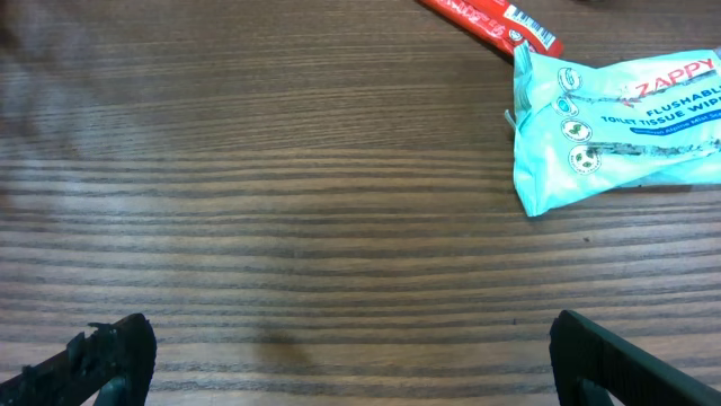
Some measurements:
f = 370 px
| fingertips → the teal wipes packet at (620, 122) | 16.5 cm |
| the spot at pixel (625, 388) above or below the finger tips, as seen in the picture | below |
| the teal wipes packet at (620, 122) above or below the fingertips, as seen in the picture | above |
